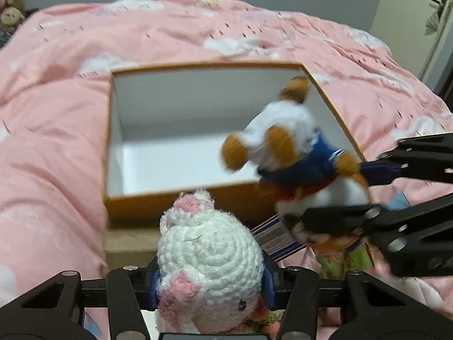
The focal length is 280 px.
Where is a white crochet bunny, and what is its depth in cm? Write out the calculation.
Location: (209, 266)
Endpoints: (157, 262), (263, 262)
Size in pixels = 263 - 157 = 106 px
Actual size ≈ 4.5 cm
Distance from the camera = focal length × actual size / size in pixels = 280 × 4.5 / 106 = 11.9 cm
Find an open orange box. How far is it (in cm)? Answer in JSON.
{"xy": [122, 198], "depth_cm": 25.4}
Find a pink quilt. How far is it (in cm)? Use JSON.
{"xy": [25, 164], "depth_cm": 26.9}
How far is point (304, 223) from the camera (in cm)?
16.4
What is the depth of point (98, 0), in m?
1.637
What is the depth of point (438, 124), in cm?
47.1
